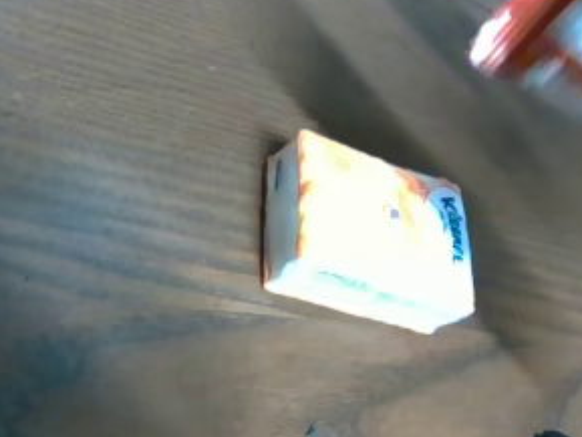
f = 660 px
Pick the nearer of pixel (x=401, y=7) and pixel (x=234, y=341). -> Pixel (x=234, y=341).
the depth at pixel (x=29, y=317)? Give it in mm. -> 171 mm.
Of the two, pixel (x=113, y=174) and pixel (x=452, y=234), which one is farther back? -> Pixel (x=452, y=234).
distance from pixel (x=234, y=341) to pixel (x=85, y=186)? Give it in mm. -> 68 mm.
